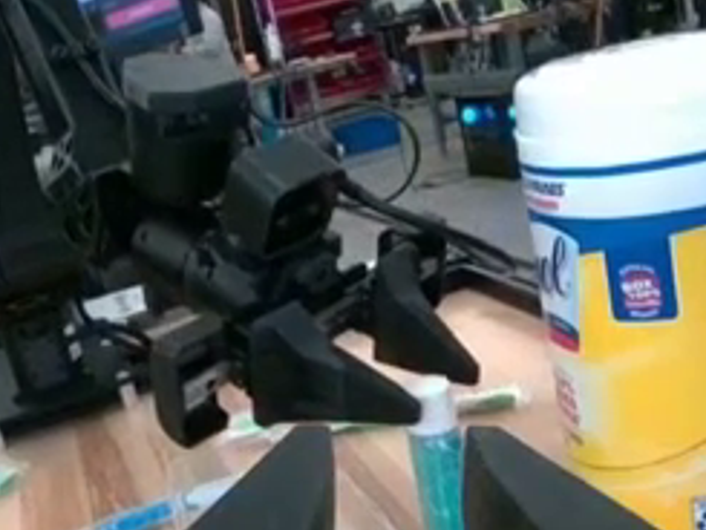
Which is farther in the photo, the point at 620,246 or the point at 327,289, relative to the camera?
the point at 327,289

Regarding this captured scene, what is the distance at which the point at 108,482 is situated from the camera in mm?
602

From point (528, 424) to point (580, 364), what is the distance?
18.6 cm

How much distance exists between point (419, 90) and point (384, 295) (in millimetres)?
5913

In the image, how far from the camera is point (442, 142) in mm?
6190

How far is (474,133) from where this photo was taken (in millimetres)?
5669

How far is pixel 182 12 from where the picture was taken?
3.465 ft

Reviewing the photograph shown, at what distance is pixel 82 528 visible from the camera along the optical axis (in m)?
0.547

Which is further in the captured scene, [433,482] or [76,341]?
[76,341]

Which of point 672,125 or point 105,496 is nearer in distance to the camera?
point 672,125

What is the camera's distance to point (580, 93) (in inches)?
13.73

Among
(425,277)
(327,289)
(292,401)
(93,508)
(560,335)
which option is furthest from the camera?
(93,508)

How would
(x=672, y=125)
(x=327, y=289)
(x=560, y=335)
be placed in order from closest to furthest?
1. (x=672, y=125)
2. (x=560, y=335)
3. (x=327, y=289)

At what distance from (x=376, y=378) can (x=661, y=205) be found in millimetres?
139

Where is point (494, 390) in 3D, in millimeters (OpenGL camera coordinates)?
(90, -81, -602)

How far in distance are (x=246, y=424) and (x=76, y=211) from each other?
200 mm

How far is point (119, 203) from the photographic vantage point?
0.513 metres

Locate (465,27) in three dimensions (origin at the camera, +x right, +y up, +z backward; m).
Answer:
(0.669, 1.427, -5.735)

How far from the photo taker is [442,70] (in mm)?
6121

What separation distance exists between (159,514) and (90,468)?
11.0cm

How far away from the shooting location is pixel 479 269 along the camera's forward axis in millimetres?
831

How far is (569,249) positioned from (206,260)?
0.184 m

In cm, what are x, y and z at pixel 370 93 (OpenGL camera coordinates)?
(10.4, 110.4, -612.2)
